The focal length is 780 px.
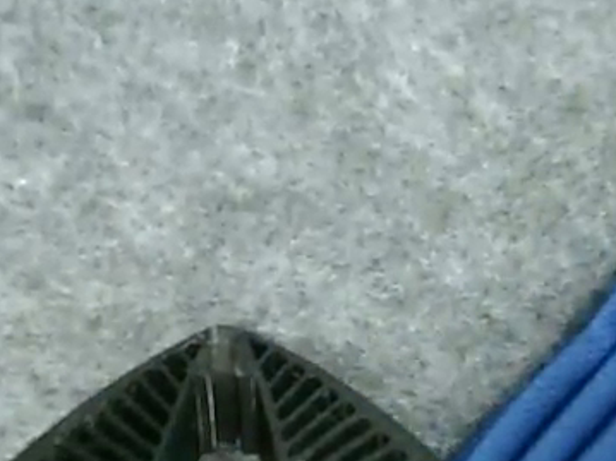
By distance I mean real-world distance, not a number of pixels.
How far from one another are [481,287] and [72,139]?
2.57 inches

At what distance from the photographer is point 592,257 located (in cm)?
12.1

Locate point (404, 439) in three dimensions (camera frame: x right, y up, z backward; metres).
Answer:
(0.012, -0.026, -0.097)

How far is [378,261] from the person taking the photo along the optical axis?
0.392 feet

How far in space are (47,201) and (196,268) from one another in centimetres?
2.4

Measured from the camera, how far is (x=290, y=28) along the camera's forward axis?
0.112 meters

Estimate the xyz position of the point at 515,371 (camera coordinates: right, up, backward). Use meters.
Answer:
(0.032, -0.022, -0.124)

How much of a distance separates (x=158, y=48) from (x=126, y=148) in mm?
15

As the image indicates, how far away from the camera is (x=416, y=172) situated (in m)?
0.117

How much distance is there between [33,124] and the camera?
4.43 inches

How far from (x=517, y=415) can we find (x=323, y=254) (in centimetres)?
3.8

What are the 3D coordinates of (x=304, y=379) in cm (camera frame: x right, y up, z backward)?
(0.0, -2.0, -10.7)

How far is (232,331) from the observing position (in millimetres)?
120

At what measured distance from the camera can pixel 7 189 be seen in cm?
11.4

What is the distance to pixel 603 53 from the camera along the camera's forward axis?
0.115 metres

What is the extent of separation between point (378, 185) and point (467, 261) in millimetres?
18

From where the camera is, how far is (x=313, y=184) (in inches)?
4.59

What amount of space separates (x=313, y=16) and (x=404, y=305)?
1.79 inches
